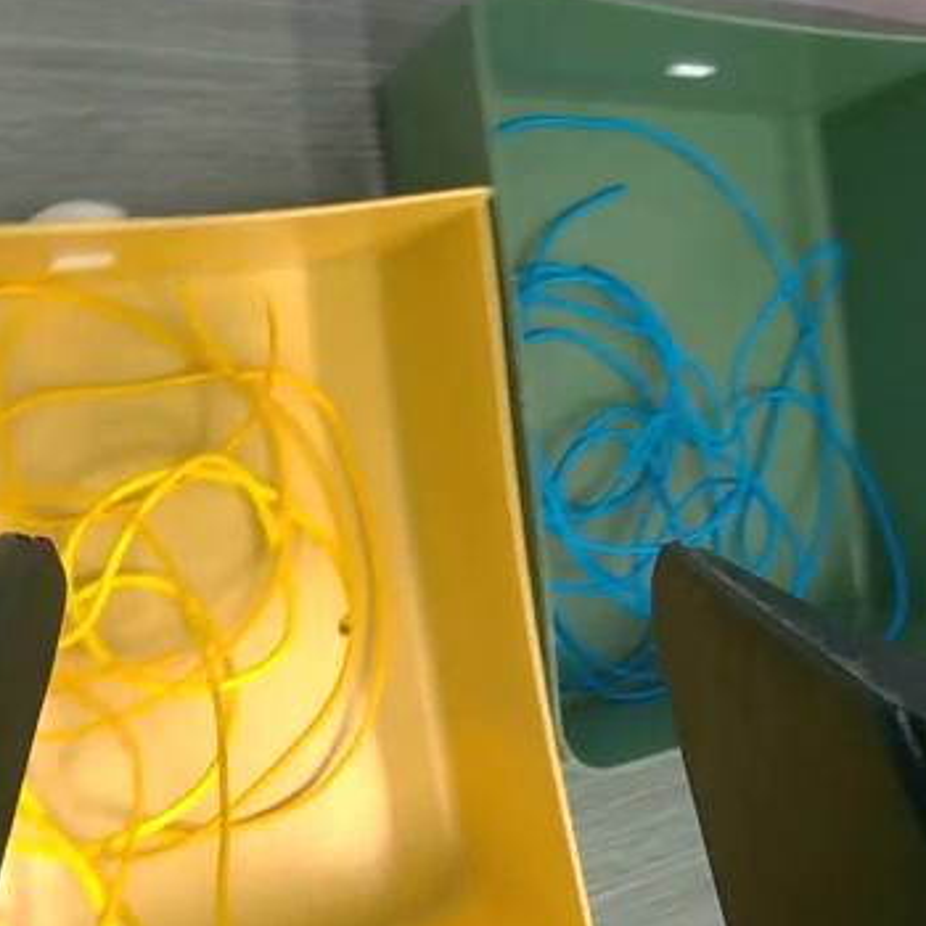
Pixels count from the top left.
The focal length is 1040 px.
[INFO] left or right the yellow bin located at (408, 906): right
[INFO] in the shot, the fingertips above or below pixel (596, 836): above
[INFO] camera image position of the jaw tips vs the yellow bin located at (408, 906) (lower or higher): higher
